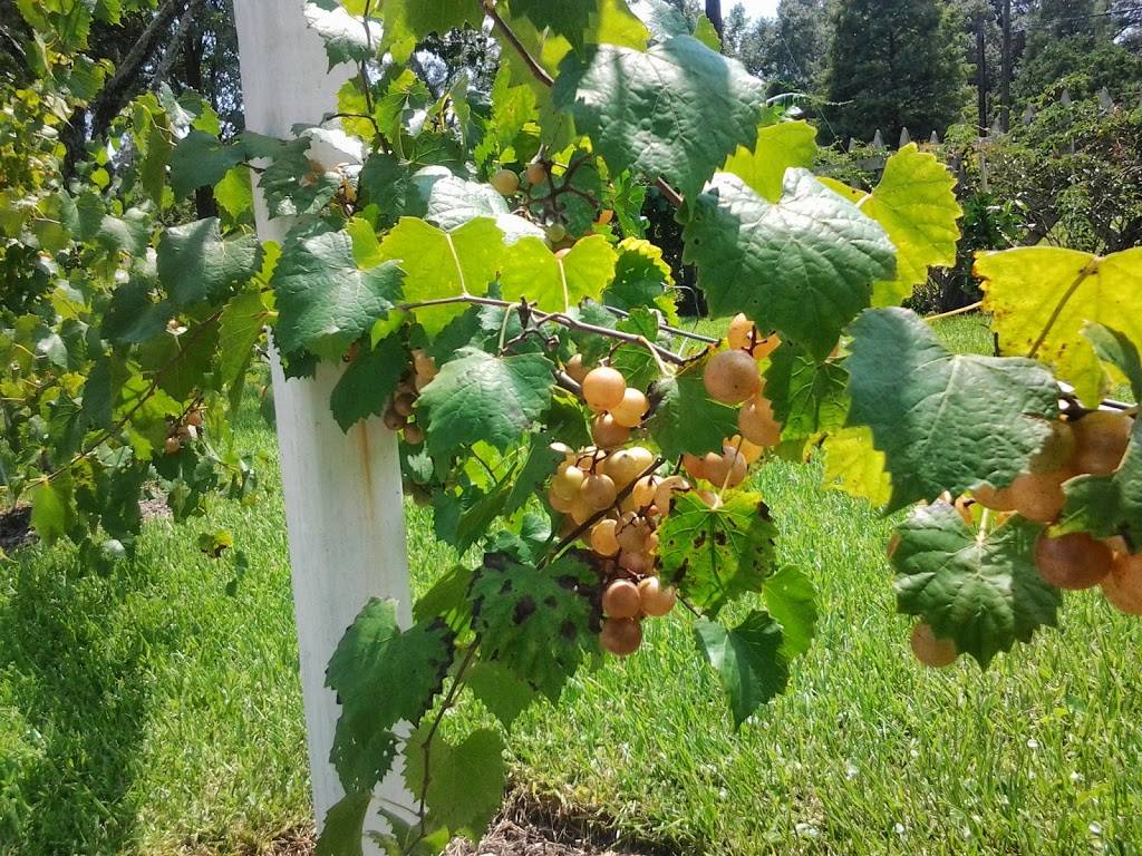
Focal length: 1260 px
**Question:** As seen in the photo, which lies farther from the camera: the grape cluster seen at x=409, y=398 or the green grape leaf seen at x=661, y=108?
**Answer:** That's the grape cluster.

**Question:** Compared with the point at x=712, y=508, is the point at x=1024, y=401 closer to the camera? Answer yes or no.
**Answer:** yes

**Question:** Distance, the grape cluster seen at x=409, y=398 to the green grape leaf seen at x=661, y=108 in inches? Roughly is fine.
**Answer:** They're about 13 inches apart.

**Question:** distance from camera to the ripe grape seen at x=1073, y=561 in inches? Roughly is fine.
**Answer:** 17 inches.

**Question:** What's the distance between the point at x=937, y=522 and the ripe grape seen at x=1073, y=561 in inches? Roughly is fine.
**Answer:** Roughly 2 inches.

**Question:** What's the spatial distance between the point at x=987, y=635 and the point at x=712, y=508 in inches? Roughly is fine.
**Answer:** The distance is about 6 inches.

**Question:** Let me know the depth of the point at x=937, y=522. Answer in inches. Roughly is fine.
**Answer:** Depth: 19 inches.

**Question:** I'd like the distance from the camera to the point at x=987, y=635. Answer in inches. Roughly is fine.
**Answer:** The point at x=987, y=635 sits about 18 inches away.

